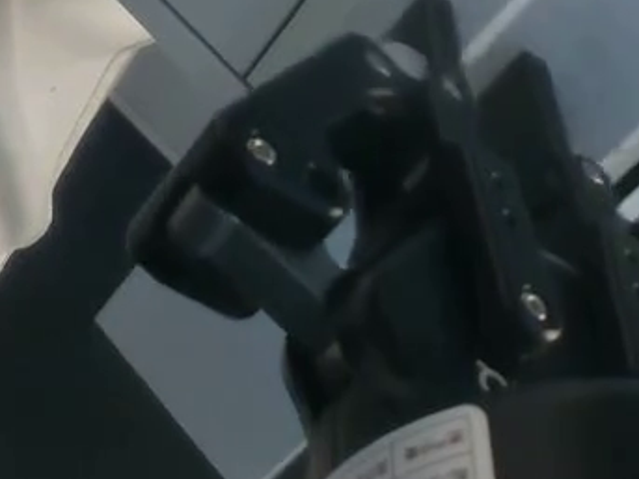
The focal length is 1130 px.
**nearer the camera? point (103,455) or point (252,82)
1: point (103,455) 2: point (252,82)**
2

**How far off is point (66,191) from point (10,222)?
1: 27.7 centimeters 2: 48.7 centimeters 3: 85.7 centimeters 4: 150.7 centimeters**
1

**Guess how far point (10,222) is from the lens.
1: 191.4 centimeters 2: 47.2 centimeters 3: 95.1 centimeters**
3

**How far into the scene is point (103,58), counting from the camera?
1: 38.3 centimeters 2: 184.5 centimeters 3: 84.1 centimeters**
3

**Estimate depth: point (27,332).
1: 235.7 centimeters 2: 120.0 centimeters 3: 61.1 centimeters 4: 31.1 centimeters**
2

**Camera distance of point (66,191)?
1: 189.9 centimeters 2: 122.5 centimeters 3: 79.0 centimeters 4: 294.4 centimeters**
2

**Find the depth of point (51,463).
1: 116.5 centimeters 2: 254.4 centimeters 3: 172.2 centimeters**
1

